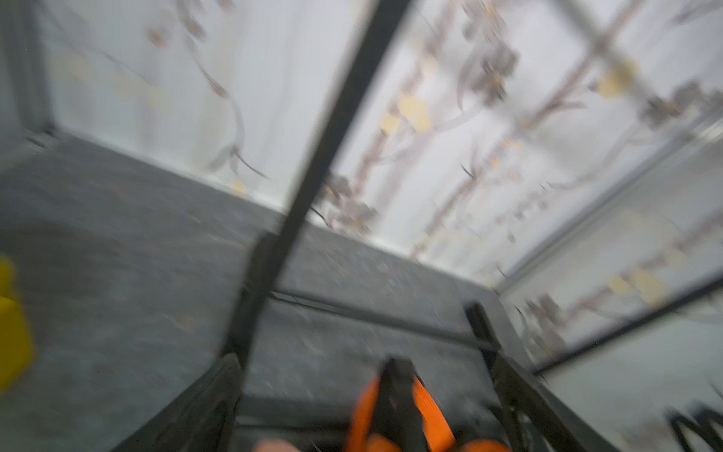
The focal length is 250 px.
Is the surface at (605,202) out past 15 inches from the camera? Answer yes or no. yes
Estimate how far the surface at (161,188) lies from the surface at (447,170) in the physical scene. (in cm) roughly 57.9 centimeters
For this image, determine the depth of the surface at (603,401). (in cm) 59.1 centimeters or so.
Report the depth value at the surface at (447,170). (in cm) Around 61.7 centimeters.
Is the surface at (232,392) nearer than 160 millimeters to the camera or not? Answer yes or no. yes
